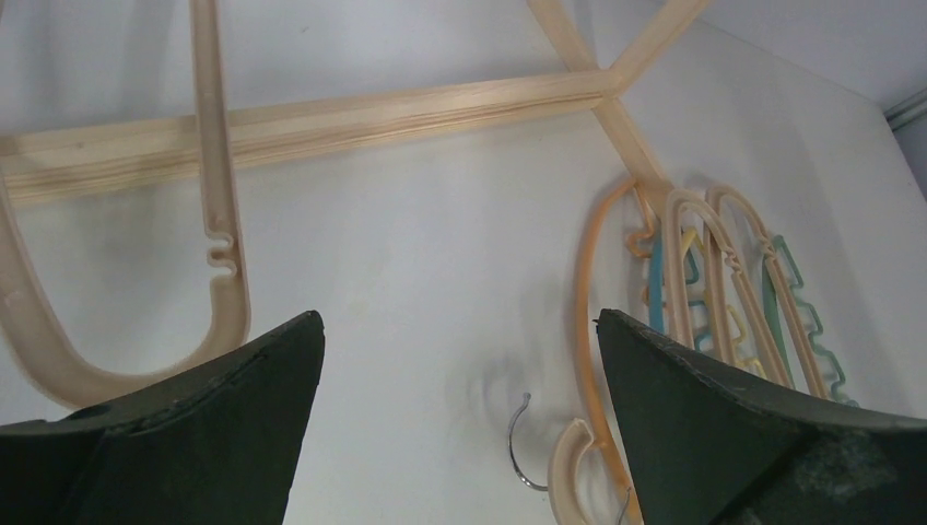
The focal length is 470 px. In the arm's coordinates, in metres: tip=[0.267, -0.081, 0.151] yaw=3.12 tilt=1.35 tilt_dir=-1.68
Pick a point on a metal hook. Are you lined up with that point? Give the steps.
Metal hook: pixel (529, 481)
Going straight down, the gripper lands at: (364, 398)
Offset right in the image ≈ 0.092 m
Offset up in the image ≈ -0.044 m
Image right, in the arm's axes = (cos(yaw), sin(yaw)) = (cos(3.12), sin(3.12)) = (-1.000, 0.022)
Image up, in the arm's axes = (-sin(yaw), cos(yaw)) = (-0.022, -1.000)
Move = offset right · image right + offset up · image up = 0.092 · (-1.000, 0.022) + (-0.044) · (-0.022, -1.000) = (-0.091, 0.046) m
New position = tip + move = (0.267, -0.081) + (-0.091, 0.046) = (0.176, -0.035) m
Length of the move = √((-0.091)² + 0.046²) = 0.102 m
Lined up (within 0.02 m)? 0.102 ≥ 0.02, so no
